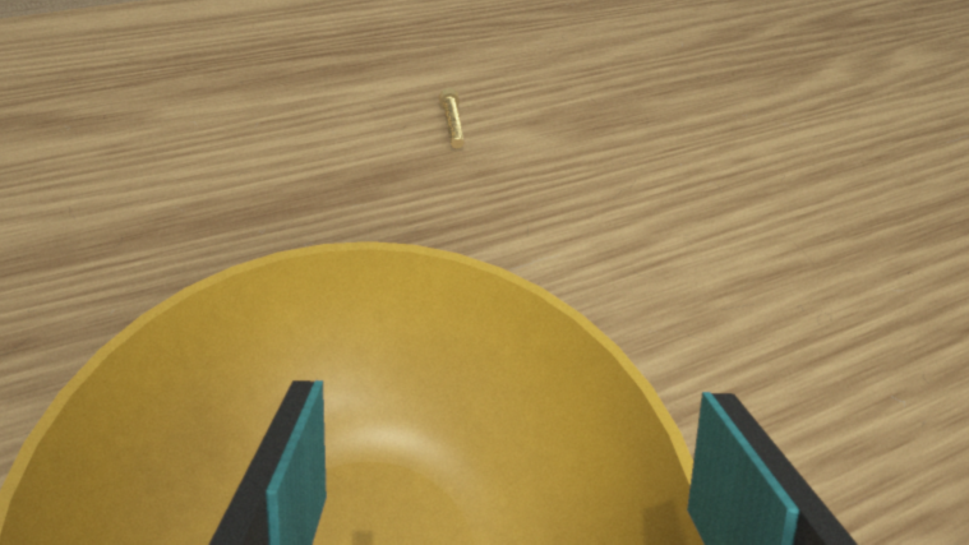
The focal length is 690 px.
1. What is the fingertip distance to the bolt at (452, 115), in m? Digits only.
0.211
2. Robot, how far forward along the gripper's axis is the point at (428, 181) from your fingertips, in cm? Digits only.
17.8
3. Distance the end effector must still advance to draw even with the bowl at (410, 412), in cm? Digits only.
7.6
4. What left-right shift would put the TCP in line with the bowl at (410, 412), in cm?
left: 2.2
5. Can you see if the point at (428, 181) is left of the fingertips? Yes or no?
yes
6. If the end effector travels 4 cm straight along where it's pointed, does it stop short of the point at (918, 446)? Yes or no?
yes
